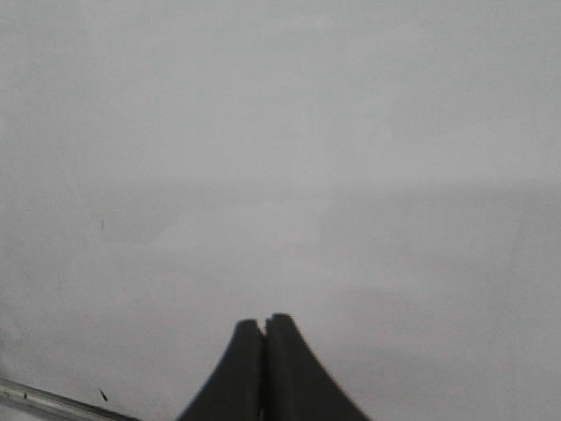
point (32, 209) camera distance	25 cm
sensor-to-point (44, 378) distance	35 cm
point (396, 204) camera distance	17 cm
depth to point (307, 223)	18 cm
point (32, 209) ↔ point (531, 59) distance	22 cm
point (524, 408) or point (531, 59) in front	point (531, 59)
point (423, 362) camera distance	20 cm
